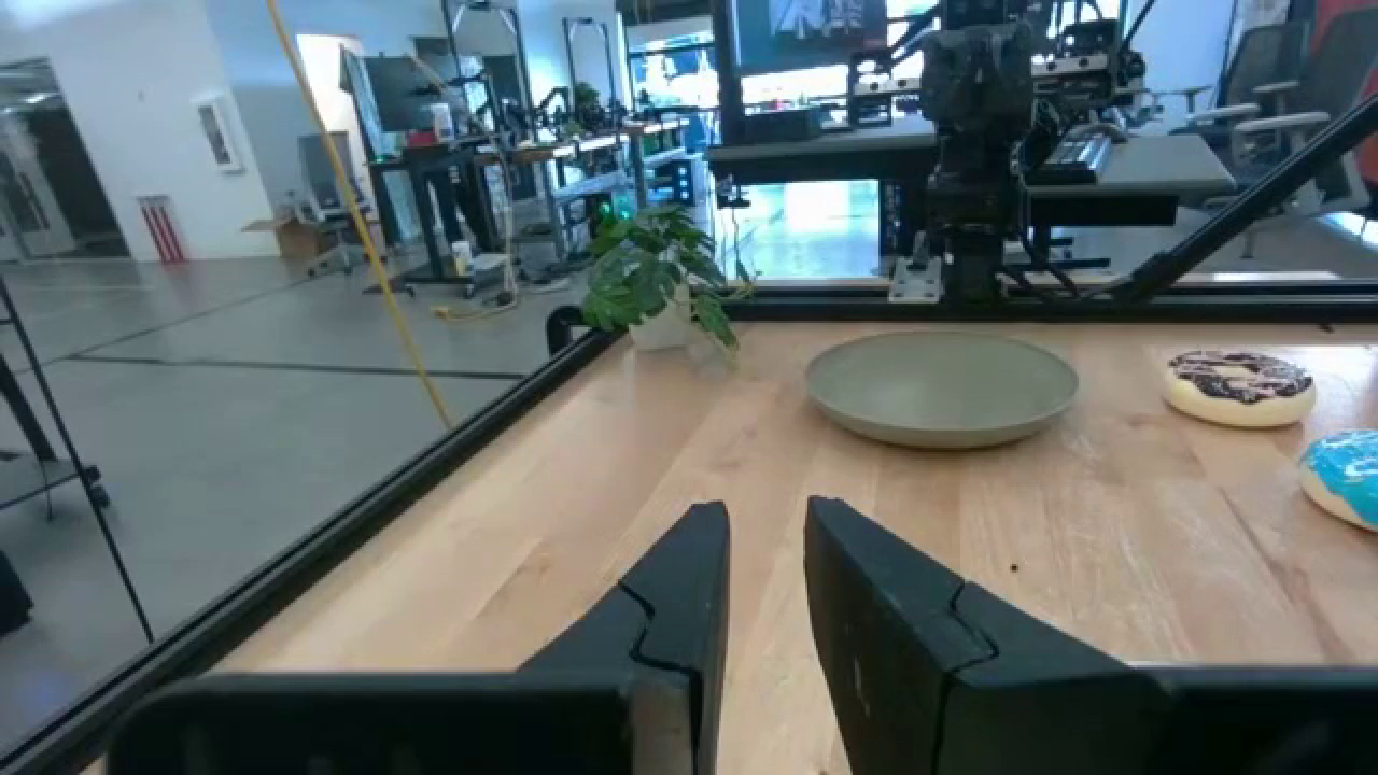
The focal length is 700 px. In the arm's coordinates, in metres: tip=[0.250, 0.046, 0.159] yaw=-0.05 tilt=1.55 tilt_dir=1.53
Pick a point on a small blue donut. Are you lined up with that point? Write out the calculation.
Small blue donut: pixel (1342, 455)
Where the gripper would land if lowered vertically: below the image
Gap right in the image ≈ 0.319 m
Gap up in the image ≈ 0.233 m
Image right, in the arm's axes = (cos(yaw), sin(yaw)) = (cos(-0.05), sin(-0.05)) = (0.999, -0.050)
Image up, in the arm's axes = (-sin(yaw), cos(yaw)) = (0.050, 0.999)
Move = gap right · image right + gap up · image up = 0.319 · (0.999, -0.050) + 0.233 · (0.050, 0.999) = (0.330, 0.217) m
New position = tip + move = (0.250, 0.046) + (0.330, 0.217) = (0.580, 0.263) m
Length of the move = √(0.330² + 0.217²) = 0.395 m
Lined up (within 0.02 m)? 0.395 ≥ 0.02, so no
